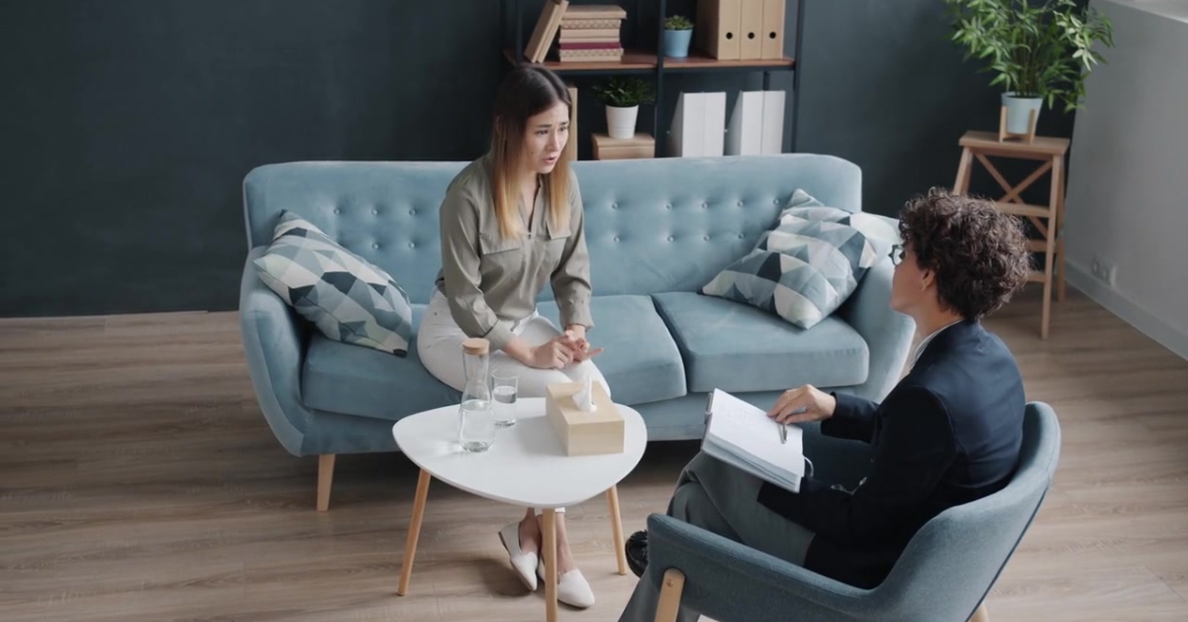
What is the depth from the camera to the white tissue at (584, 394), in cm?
270.7
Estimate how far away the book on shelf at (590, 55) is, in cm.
450.8
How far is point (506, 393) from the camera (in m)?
2.76
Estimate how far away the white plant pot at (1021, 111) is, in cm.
469.5
